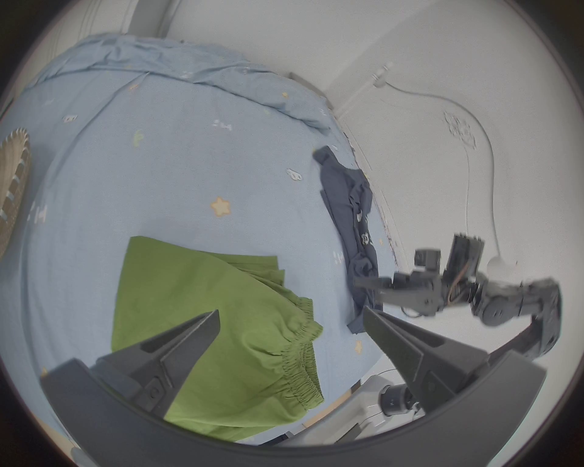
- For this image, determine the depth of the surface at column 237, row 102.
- 15.8 in
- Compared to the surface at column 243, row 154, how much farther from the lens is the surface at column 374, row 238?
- 9.6 in
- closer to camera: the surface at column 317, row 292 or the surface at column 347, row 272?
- The surface at column 317, row 292
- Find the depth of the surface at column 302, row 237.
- 13.8 in
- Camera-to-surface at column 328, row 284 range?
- 13.5 in
